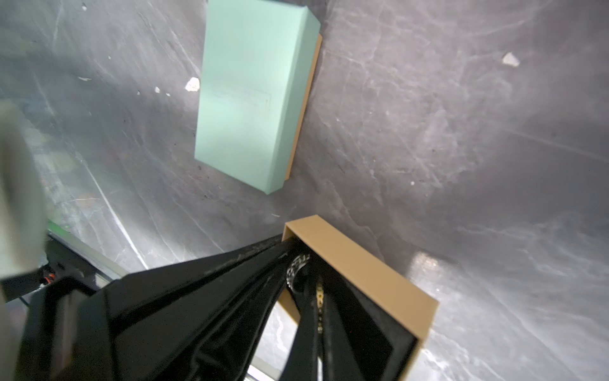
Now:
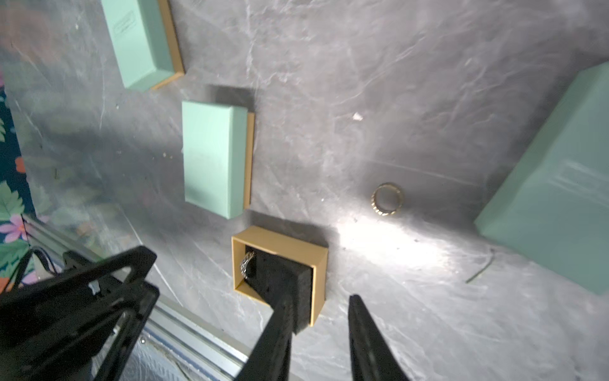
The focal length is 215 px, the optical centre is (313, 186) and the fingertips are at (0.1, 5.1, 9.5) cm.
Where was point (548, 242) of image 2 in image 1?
out of view
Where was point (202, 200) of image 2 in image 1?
[223, 160]
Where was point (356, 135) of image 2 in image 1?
[499, 90]
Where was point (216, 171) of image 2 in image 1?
[259, 117]
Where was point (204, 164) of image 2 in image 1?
[238, 104]
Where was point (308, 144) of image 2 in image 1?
[408, 97]
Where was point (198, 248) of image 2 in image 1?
[198, 227]
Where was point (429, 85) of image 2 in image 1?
out of view
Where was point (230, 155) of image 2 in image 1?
[288, 91]
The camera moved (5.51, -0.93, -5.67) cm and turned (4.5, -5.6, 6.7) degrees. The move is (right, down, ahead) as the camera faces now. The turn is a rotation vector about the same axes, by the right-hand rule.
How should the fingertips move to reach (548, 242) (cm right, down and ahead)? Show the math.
Same point in image 1: out of view, so can't triangulate
Depth: about 10.1 cm
Right of the camera = (x - centre x) * depth / focal length = (548 - 313) * 10.1 / 215 = 11.0 cm
Down from the camera = (y - centre y) * depth / focal length = (242 - 186) * 10.1 / 215 = 2.6 cm
From the fingertips = (right, down, depth) - fingertips = (11.0, 2.6, 10.1) - (0.1, 5.1, 9.5) = (10.9, -2.5, 0.6) cm
Between the fingers? no
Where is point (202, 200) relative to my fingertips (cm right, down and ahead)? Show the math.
Same point in image 1: (223, 160)
Lens distortion: small
With the camera's turn undone = (223, 160) rotated by (-4.5, 5.6, -6.7) degrees = (246, 187)
Shift in x = 246 - 202 = 44 px
Pixels from centre = 246 - 313 = -67 px
Depth = (focal length * move right - pixels from centre * move ahead) / shift = (215 * 5.51 - (-67) * (-5.67)) / 44 = (1184.65 - 379.89) / 44 = 804.76 / 44 = 18.3 cm
Right of the camera = (x - centre x) * depth / focal length = (202 - 313) * 18.3 / 215 = -9.4 cm
Down from the camera = (y - centre y) * depth / focal length = (200 - 186) * 18.3 / 215 = 1.2 cm
From the fingertips = (right, down, depth) - fingertips = (-9.4, 1.2, 18.3) - (0.1, 5.1, 9.5) = (-9.5, -3.9, 8.8) cm
Between the fingers? no
